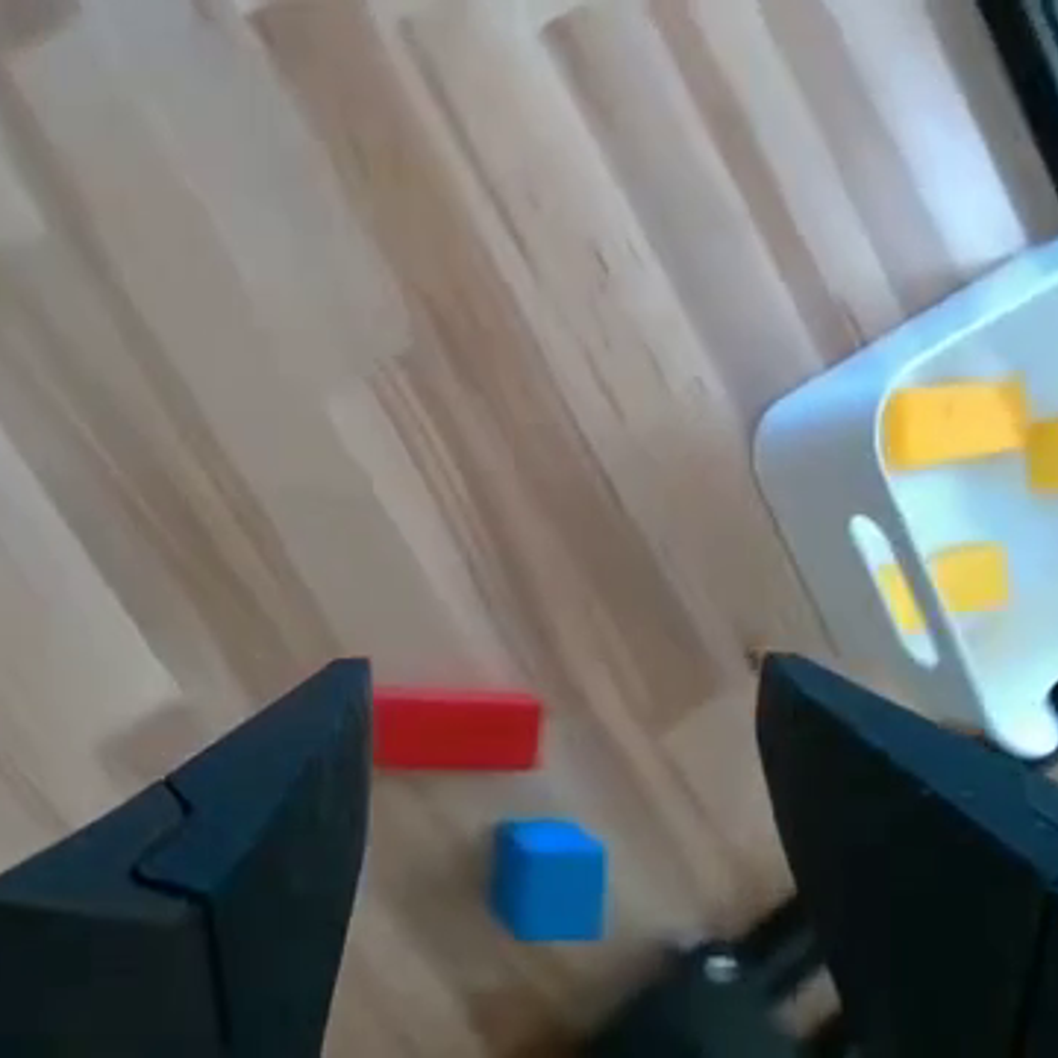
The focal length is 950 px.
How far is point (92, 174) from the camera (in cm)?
29.8
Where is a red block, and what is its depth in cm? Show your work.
Location: (454, 730)
Edges: (458, 689), (458, 771)
Apparent size = 771 - 689 = 82 px
Real size ≈ 2.8 cm
Distance from the camera = focal length * real size / apparent size = 950 * 2.8 / 82 = 32.4 cm
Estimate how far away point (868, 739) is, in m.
0.082
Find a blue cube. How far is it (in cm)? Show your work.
Location: (551, 877)
Edges: (548, 818), (548, 944)
Apparent size = 944 - 818 = 126 px
Real size ≈ 4.2 cm
Distance from the camera = focal length * real size / apparent size = 950 * 4.2 / 126 = 31.7 cm
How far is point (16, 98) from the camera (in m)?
0.290
